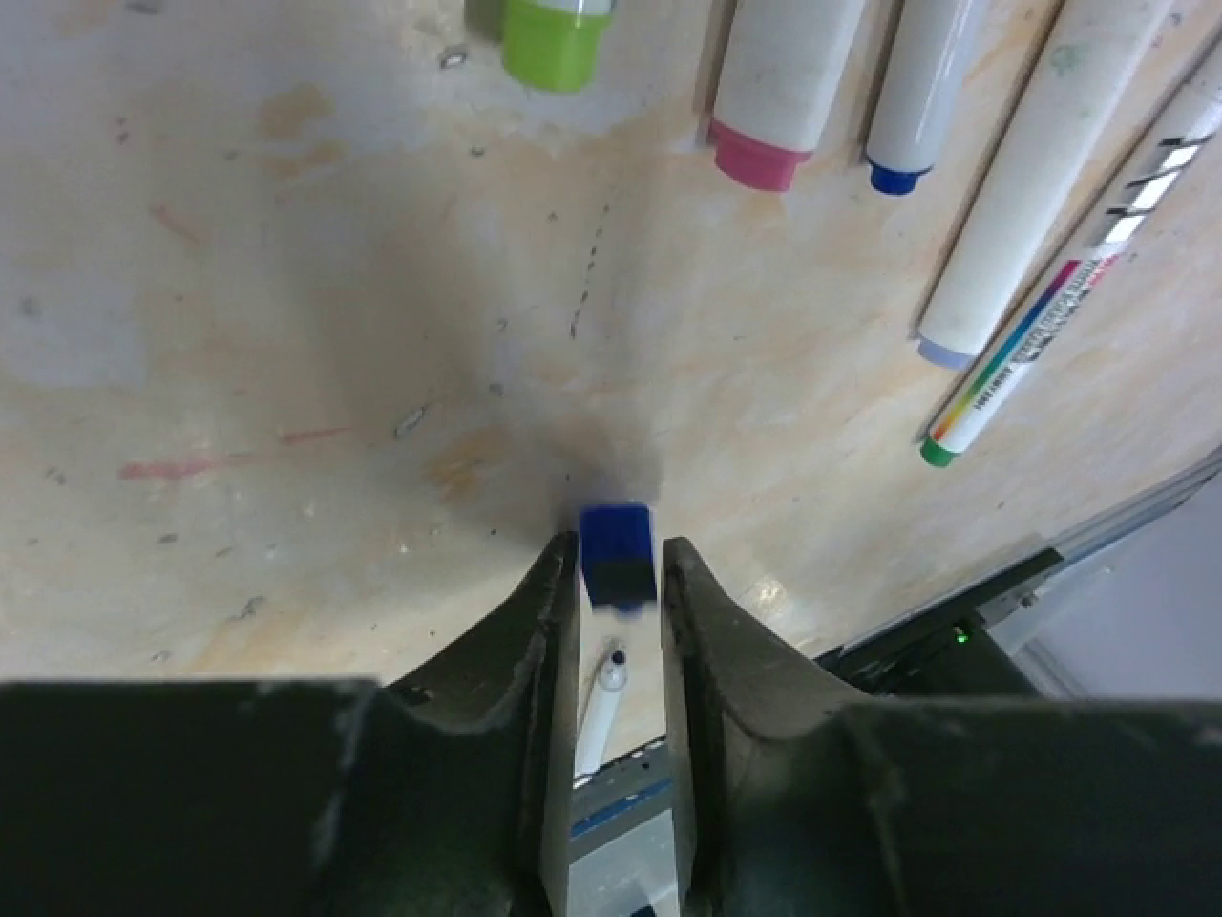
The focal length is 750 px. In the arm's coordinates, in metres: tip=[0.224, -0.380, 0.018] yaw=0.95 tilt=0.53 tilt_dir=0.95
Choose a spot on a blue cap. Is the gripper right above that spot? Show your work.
Blue cap: pixel (615, 545)
Where the gripper would land: (625, 555)
Offset right in the picture ≈ -0.002 m
Offset up in the picture ≈ 0.007 m
Picture right, in the arm's axes = (cos(yaw), sin(yaw)) = (cos(0.95), sin(0.95)) = (0.582, 0.813)
Picture up, in the arm's axes = (-sin(yaw), cos(yaw)) = (-0.813, 0.582)
Move = offset right · picture right + offset up · picture up = -0.002 · (0.582, 0.813) + 0.007 · (-0.813, 0.582) = (-0.007, 0.002) m
New position = tip + move = (0.224, -0.380) + (-0.007, 0.002) = (0.217, -0.378) m
Length of the move = √((-0.007)² + 0.002²) = 0.007 m
Lined up (within 0.02 m)? 0.007 < 0.02, so yes
